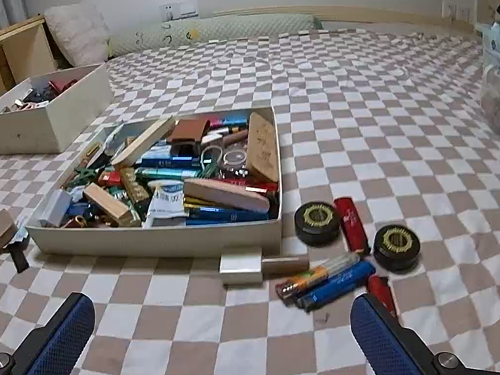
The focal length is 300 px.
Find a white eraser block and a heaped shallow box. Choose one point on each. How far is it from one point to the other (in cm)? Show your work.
White eraser block: pixel (239, 266), depth: about 27.3 cm
Heaped shallow box: pixel (48, 129), depth: about 53.7 cm
Difference across the image: about 43.7 cm
Depth difference = 53.7 - 27.3 = 26.4 cm
Distance = sqrt(difference across the image^2 + depth difference^2) = sqrt(43.7^2 + 26.4^2) = 51.1 cm
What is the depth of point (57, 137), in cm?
55.4
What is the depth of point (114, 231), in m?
0.29
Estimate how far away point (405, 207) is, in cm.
30.9
